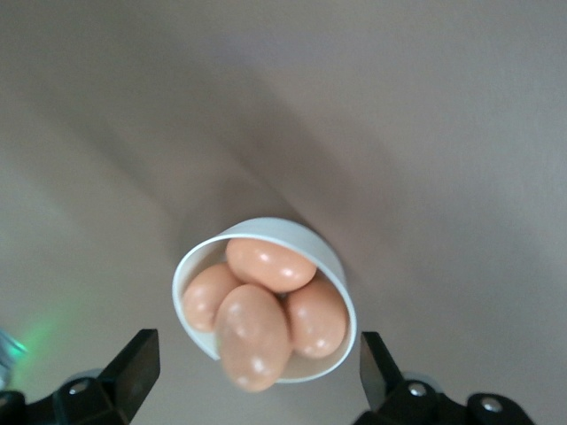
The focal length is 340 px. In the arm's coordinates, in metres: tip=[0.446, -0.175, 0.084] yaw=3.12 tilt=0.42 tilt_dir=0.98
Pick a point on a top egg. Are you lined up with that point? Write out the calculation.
Top egg: at (252, 336)
Spot straight below the gripper: (284, 279)
Error right in the image ≈ -0.013 m
Error up in the image ≈ -0.021 m
Image right, in the arm's axes = (cos(yaw), sin(yaw)) = (cos(3.12), sin(3.12)) = (-1.000, 0.022)
Image up, in the arm's axes = (-sin(yaw), cos(yaw)) = (-0.022, -1.000)
Move = error right * image right + error up * image up = -0.013 * (-1.000, 0.022) + (-0.021) * (-0.022, -1.000) = (0.013, 0.021) m
Goal = tip + move = (0.446, -0.175) + (0.013, 0.021) = (0.459, -0.154) m
Length of the move = sqrt(0.013^2 + 0.021^2) = 0.025 m
Lined up (within 0.02 m)? 0.025 >= 0.02, so no
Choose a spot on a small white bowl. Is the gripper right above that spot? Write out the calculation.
Small white bowl: at (330, 265)
Spot straight below the gripper: (284, 279)
Error right in the image ≈ 0.026 m
Error up in the image ≈ 0.007 m
Image right, in the arm's axes = (cos(yaw), sin(yaw)) = (cos(3.12), sin(3.12)) = (-1.000, 0.022)
Image up, in the arm's axes = (-sin(yaw), cos(yaw)) = (-0.022, -1.000)
Move = error right * image right + error up * image up = 0.026 * (-1.000, 0.022) + 0.007 * (-0.022, -1.000) = (-0.026, -0.006) m
Goal = tip + move = (0.446, -0.175) + (-0.026, -0.006) = (0.420, -0.181) m
Length of the move = sqrt((-0.026)^2 + (-0.006)^2) = 0.027 m
Lined up (within 0.02 m)? 0.027 >= 0.02, so no
